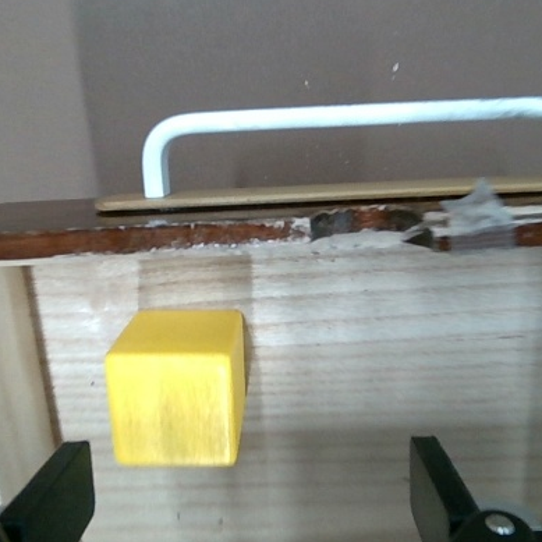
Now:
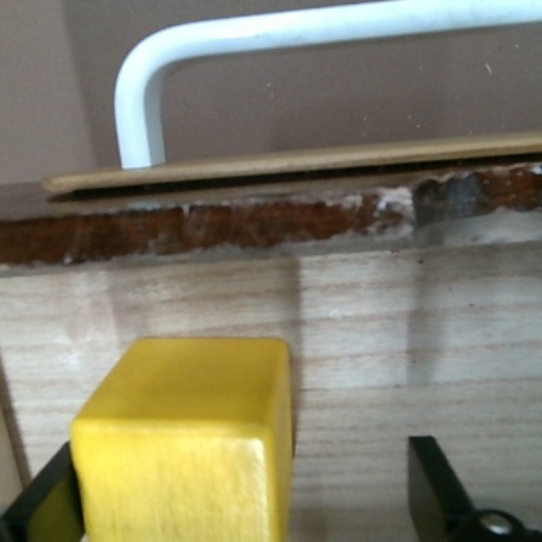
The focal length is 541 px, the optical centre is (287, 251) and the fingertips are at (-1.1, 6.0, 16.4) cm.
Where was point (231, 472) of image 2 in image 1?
[205, 385]
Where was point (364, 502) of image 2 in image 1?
[295, 427]
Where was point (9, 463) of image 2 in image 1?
[42, 399]
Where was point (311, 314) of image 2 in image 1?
[260, 294]
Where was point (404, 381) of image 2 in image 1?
[322, 341]
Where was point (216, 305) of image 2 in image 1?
[196, 287]
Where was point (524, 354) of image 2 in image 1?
[400, 324]
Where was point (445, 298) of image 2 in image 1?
[349, 285]
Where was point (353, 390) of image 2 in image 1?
[287, 347]
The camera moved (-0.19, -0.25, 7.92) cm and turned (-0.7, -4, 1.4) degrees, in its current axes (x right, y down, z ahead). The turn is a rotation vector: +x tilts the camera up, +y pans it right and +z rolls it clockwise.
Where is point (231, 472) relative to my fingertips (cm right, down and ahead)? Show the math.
Same point in image 1: (205, 385)
Lens distortion: small
Without the rotation = (205, 385) rotated by (0.7, 4, -1.4) degrees = (247, 378)
Disparity in y = 378 - 472 = -94 px
Pixels from centre = 378 - 251 = 127 px
Depth = (focal length · move down - pixels from centre · move ahead) / disparity = (541 · (-0.25) - 127 · 7.92) / (-94) = (-135.25 - 1005.84) / (-94) = -1141.09 / (-94) = 12.1 cm
Right of the camera = (x - centre x) · depth / focal length = (231 - 287) · 12.1 / 541 = -1.3 cm
Down from the camera = (y - centre y) · depth / focal length = (472 - 251) · 12.1 / 541 = 4.9 cm
From the fingertips = (right, down, depth) - fingertips = (-1.3, 4.9, 12.1) - (-1.1, 6.0, 16.4) = (-0.2, -1.1, -4.3) cm
Would closing now pinch that exact spot? maybe
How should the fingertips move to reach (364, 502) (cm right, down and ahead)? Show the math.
Same point in image 1: (295, 427)
Lens distortion: small
Without the rotation = (295, 427) rotated by (0.7, 4, -1.4) degrees = (337, 420)
Disparity in y = 420 - 502 = -82 px
Pixels from centre = 420 - 251 = 169 px
Depth = (focal length · move down - pixels from centre · move ahead) / disparity = (541 · (-0.25) - 169 · 7.92) / (-82) = (-135.25 - 1338.48) / (-82) = -1473.73 / (-82) = 18.0 cm
Right of the camera = (x - centre x) · depth / focal length = (364 - 287) · 18.0 / 541 = 2.6 cm
Down from the camera = (y - centre y) · depth / focal length = (502 - 251) · 18.0 / 541 = 8.4 cm
From the fingertips = (right, down, depth) - fingertips = (2.6, 8.4, 18.0) - (-1.1, 6.0, 16.4) = (3.7, 2.4, 1.6) cm
Would closing now pinch that exact spot? no
